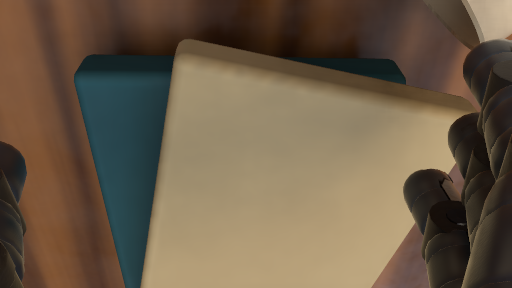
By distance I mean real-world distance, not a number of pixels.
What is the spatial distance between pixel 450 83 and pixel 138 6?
18.1 cm

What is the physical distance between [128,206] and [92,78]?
8.3 cm

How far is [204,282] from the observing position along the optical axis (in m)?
0.254

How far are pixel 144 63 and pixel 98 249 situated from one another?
185 millimetres

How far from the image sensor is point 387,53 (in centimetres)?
24.0

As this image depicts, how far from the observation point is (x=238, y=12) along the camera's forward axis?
223 mm

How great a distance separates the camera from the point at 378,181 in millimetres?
210

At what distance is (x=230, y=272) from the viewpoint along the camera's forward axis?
0.817 feet

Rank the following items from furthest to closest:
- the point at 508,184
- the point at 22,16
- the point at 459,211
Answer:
1. the point at 22,16
2. the point at 459,211
3. the point at 508,184

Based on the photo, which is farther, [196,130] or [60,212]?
[60,212]

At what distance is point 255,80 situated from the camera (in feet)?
0.571

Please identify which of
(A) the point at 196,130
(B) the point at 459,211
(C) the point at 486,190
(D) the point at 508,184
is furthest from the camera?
(A) the point at 196,130

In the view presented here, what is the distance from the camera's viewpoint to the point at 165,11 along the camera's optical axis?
221mm

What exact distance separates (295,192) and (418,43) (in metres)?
0.109

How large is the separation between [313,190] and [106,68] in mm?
115

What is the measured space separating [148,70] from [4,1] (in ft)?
0.277

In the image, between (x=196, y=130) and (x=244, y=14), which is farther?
(x=244, y=14)

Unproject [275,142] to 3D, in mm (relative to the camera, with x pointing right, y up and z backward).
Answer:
(9, 1, -193)

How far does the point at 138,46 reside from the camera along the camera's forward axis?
232 mm

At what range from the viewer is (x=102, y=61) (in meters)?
0.208

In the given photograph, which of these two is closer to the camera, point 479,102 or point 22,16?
point 479,102

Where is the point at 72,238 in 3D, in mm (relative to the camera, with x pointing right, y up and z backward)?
(-137, -71, -322)

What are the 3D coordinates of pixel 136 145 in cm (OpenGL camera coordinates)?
(-6.2, -0.1, -22.2)
